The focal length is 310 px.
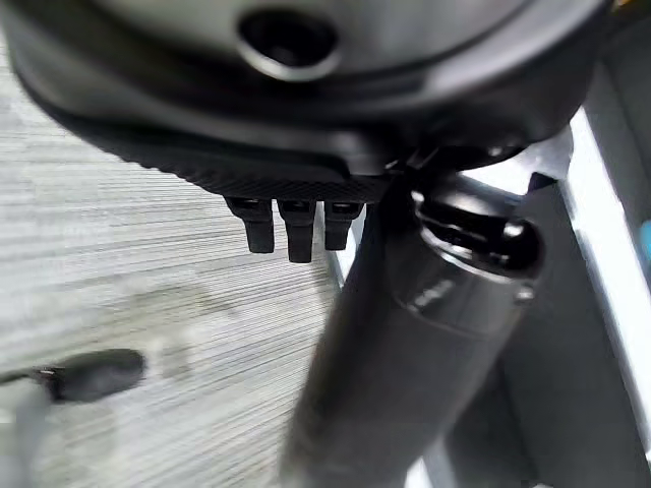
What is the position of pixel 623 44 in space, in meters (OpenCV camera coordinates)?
(0.401, -0.301, 0.429)

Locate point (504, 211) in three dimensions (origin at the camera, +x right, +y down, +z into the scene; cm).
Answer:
(3.5, -0.9, 6.6)

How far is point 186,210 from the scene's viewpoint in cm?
60.1

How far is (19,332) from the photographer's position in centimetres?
45.6

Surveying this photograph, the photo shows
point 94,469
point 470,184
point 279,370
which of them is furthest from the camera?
point 279,370

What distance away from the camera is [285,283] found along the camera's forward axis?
0.67 meters

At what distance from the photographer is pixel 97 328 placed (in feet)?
1.64

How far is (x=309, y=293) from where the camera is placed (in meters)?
0.69

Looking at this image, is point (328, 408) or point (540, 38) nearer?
point (540, 38)

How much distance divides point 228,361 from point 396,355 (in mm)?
584

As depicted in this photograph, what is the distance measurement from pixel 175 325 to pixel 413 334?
0.58m

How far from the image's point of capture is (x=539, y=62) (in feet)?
0.14

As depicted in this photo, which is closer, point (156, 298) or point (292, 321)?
point (156, 298)

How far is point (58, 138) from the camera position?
52.4cm

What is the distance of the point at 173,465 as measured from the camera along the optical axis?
0.51 m

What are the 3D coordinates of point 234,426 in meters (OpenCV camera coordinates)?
(-0.192, 0.309, 0.564)

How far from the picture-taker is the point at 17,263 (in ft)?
1.54

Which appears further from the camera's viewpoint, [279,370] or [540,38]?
[279,370]

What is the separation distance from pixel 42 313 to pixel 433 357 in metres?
0.63

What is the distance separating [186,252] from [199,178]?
1.882 ft

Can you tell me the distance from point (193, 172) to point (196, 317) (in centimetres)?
56.8

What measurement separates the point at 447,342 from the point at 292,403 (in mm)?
632

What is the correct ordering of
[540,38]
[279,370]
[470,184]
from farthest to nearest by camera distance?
[279,370] → [470,184] → [540,38]
